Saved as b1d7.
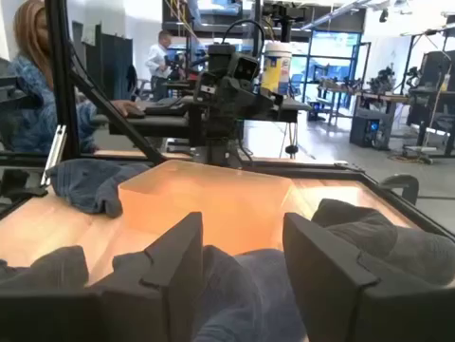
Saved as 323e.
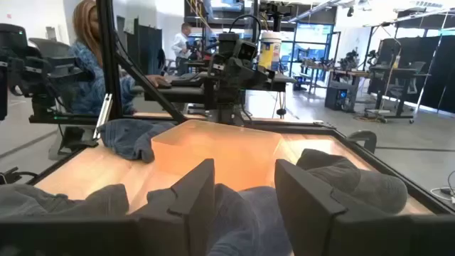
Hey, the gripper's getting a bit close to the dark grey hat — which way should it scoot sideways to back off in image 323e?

left

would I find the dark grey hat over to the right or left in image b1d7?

right

